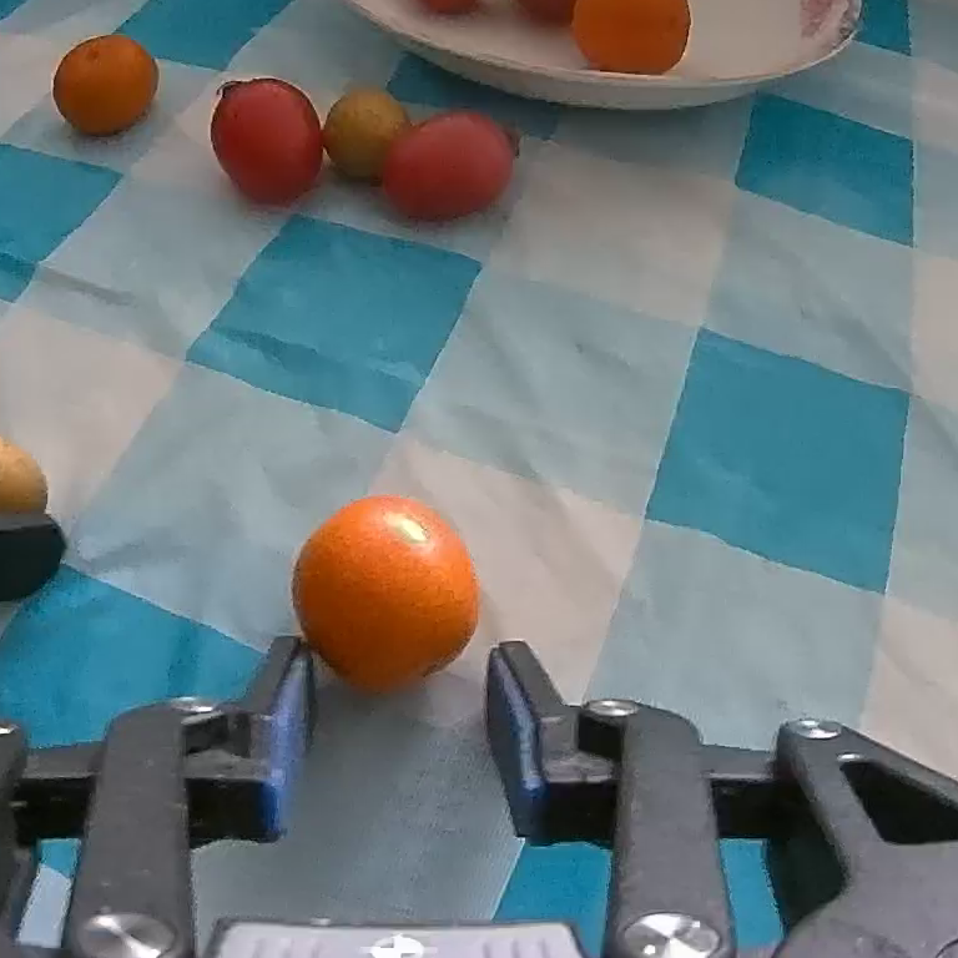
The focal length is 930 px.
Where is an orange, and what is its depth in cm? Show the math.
Position in the image: (387, 591)
Endpoints: (341, 507), (425, 675)
Apparent span = sqrt((425 - 341)^2 + (675 - 507)^2) = 188 px
Real span ≈ 3.0 cm
Distance from the camera = focal length * real span / apparent span = 930 * 3.0 / 188 = 14.8 cm
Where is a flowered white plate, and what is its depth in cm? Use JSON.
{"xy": [775, 0], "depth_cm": 28.5}
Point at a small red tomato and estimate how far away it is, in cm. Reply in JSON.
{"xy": [262, 124], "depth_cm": 23.7}
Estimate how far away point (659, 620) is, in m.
0.176
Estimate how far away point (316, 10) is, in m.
0.309
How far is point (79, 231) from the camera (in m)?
0.247
